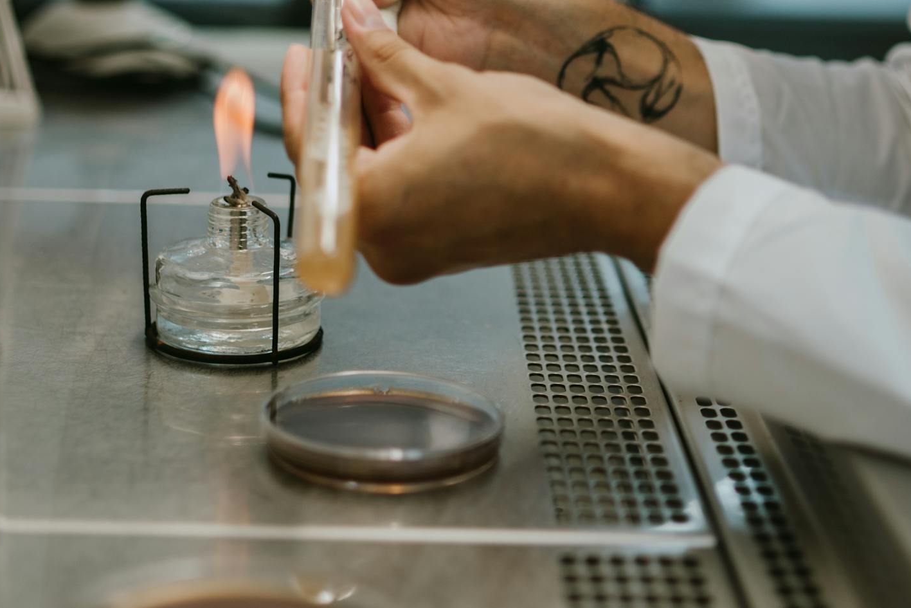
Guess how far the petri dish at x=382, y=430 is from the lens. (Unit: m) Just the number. 0.68
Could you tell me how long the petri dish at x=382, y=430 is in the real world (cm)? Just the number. 9
